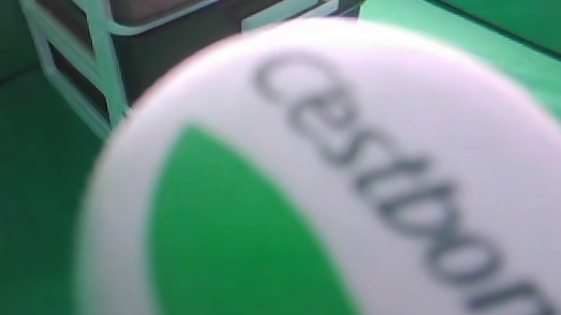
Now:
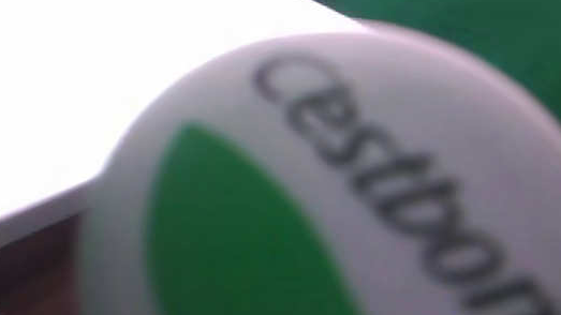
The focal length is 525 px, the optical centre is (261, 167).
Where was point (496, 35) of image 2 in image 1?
out of view
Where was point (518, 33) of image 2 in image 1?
out of view
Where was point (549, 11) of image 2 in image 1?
out of view
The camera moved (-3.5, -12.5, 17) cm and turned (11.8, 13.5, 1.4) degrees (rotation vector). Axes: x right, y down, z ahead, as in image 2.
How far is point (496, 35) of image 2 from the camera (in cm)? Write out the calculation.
Same point in image 1: out of view, so can't triangulate
Estimated depth ~ 55.8 cm
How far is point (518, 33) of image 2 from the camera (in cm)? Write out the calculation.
Same point in image 1: out of view, so can't triangulate
Estimated depth ~ 54.4 cm
